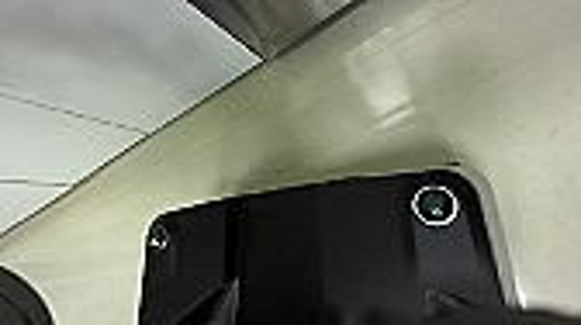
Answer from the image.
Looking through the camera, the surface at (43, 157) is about 38.4 inches away.
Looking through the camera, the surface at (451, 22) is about 28.3 inches away.
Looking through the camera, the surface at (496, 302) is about 14.3 inches away.
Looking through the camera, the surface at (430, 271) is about 15.8 inches away.
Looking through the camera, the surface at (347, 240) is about 18.1 inches away.
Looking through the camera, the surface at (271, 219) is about 23.2 inches away.
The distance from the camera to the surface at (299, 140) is 33.8 inches.
